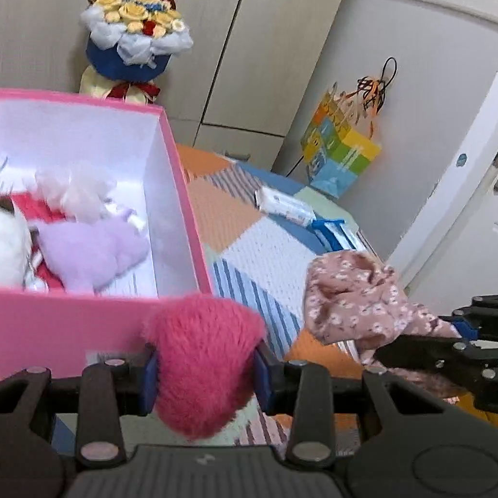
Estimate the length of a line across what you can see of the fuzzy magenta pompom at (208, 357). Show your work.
Physical size ≈ 5.3 cm
Edge pixels: (199, 294), (220, 430)
Size in the image = √((220 - 199)² + (430 - 294)²) = 138 px
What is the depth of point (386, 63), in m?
0.807
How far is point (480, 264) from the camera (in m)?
0.879
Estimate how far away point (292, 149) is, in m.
1.305
